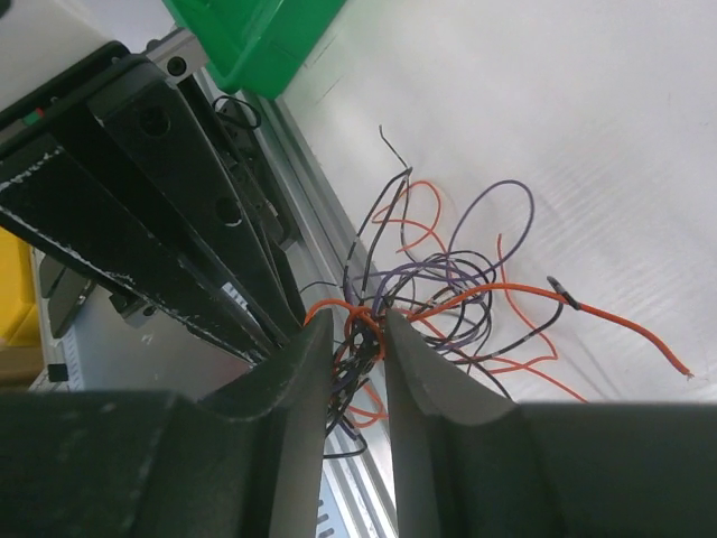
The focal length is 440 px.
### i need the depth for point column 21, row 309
approximately 2.114m

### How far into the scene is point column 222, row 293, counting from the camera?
approximately 0.139m

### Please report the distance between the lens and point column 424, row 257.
approximately 0.327m

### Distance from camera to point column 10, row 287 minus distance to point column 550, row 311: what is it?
approximately 1.978m

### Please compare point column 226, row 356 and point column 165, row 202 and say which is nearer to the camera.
point column 165, row 202

